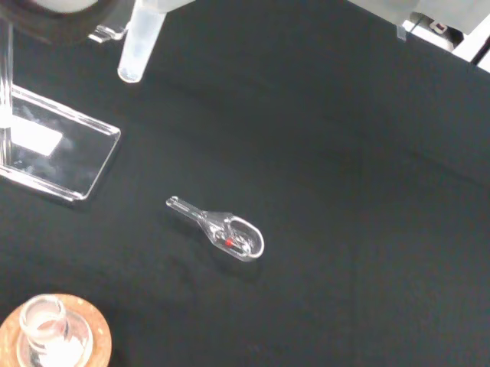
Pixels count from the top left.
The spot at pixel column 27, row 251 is 0mm above the work surface.
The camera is 392mm above the work surface.
